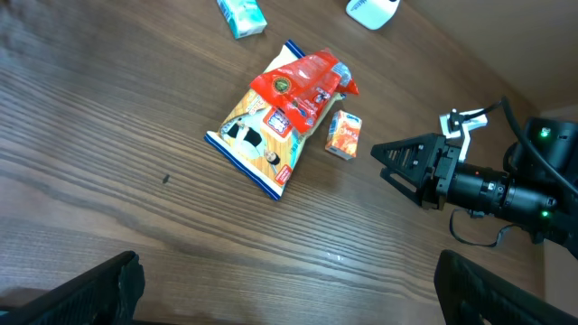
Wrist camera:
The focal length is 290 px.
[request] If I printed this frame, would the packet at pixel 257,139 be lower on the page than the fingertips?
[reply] no
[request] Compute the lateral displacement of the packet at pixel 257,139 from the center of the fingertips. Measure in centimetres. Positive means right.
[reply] -4.5
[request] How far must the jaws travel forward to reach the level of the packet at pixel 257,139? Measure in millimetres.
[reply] 313
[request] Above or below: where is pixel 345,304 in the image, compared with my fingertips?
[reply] below
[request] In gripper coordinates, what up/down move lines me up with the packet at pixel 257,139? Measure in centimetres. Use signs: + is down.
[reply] 7.9
